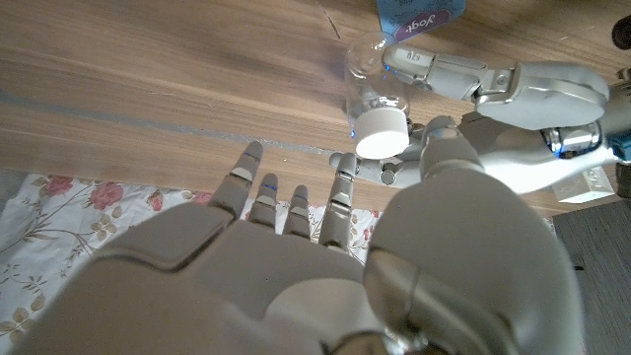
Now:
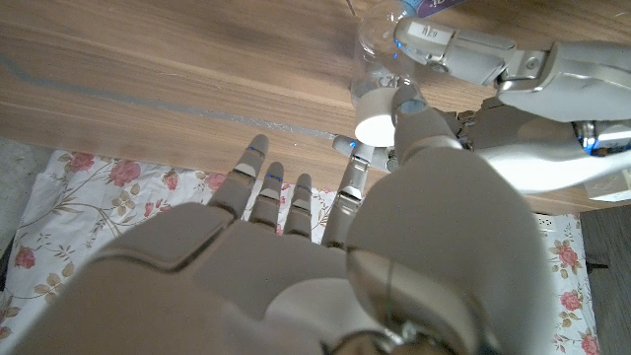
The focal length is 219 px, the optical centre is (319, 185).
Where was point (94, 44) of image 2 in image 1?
[84, 66]
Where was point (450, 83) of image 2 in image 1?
[428, 98]
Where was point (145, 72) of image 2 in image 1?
[135, 92]
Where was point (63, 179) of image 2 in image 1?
[37, 205]
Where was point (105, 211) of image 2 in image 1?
[83, 236]
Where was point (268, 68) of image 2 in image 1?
[259, 87]
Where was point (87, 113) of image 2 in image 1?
[69, 134]
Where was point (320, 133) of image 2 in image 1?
[310, 148]
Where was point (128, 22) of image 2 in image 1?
[122, 44]
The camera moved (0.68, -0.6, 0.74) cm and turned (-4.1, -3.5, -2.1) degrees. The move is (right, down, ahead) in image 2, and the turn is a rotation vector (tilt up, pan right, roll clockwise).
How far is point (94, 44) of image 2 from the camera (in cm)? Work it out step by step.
Same point in image 1: (84, 66)
Lens distortion: small, but non-square pixels can throw off triangulation
Depth ~ 23.3 cm
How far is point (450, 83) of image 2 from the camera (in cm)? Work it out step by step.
Same point in image 1: (428, 98)
Lens distortion: small, but non-square pixels can throw off triangulation
Depth ~ 25.2 cm
